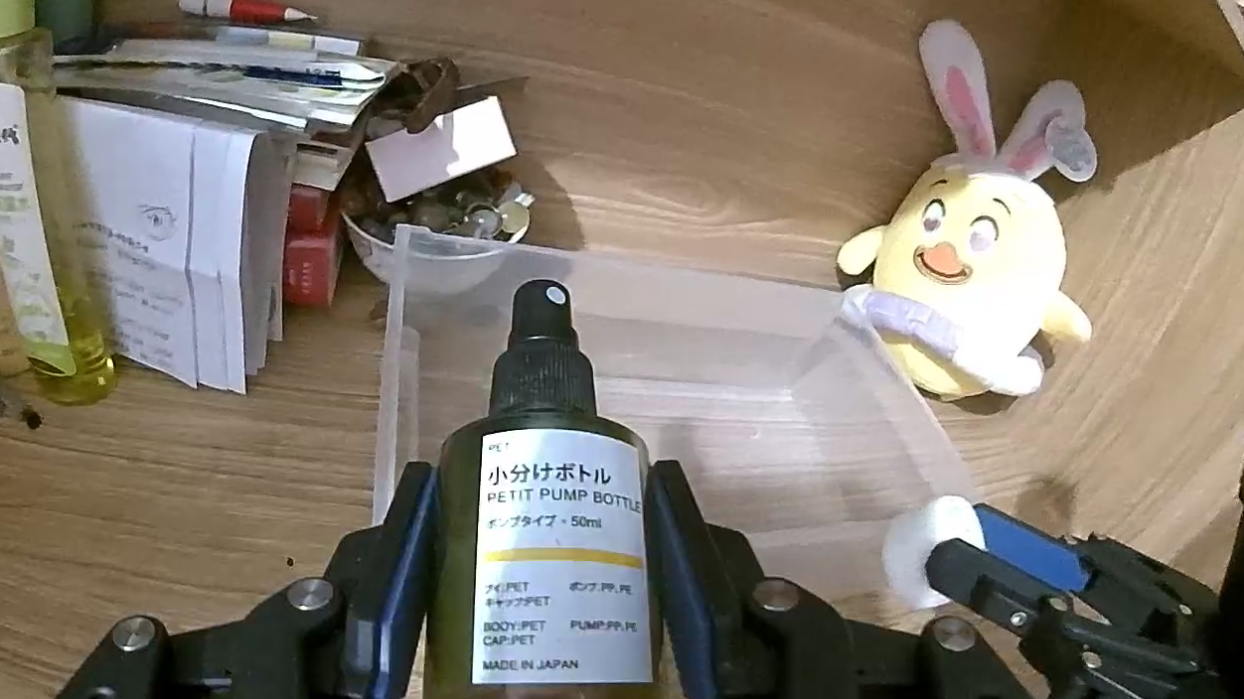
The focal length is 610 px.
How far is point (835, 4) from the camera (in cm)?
33.9
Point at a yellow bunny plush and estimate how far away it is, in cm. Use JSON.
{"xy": [968, 277], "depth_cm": 34.0}
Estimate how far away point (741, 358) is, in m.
0.349
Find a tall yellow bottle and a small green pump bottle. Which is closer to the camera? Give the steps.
Tall yellow bottle: pixel (62, 340), depth ≈ 20.7 cm
Small green pump bottle: pixel (543, 609), depth ≈ 8.0 cm
Depths: 8.0 < 20.7
Closer: small green pump bottle
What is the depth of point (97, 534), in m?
0.188
